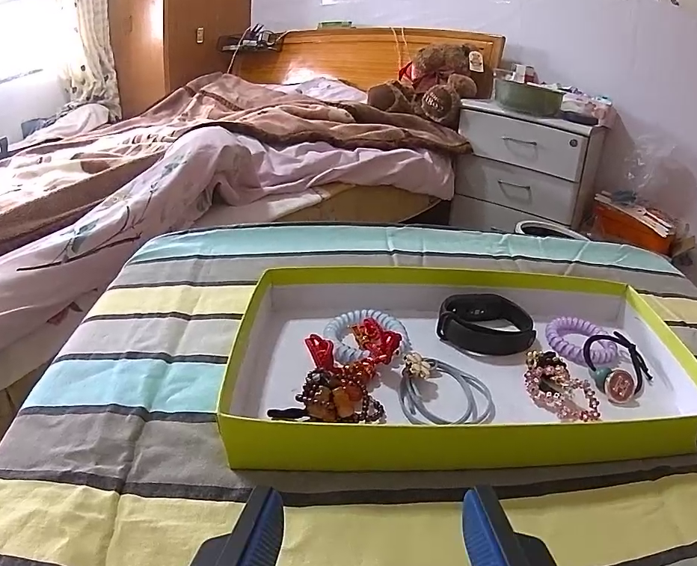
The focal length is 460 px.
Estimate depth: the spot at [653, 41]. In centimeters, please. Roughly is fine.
122 cm
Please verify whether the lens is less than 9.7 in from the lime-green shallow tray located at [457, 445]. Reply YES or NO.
YES
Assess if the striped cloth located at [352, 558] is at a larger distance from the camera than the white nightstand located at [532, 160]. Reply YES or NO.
NO
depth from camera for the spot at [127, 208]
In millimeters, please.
643 mm
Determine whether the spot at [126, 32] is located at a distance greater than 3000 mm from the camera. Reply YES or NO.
NO
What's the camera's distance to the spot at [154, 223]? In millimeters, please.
680 mm
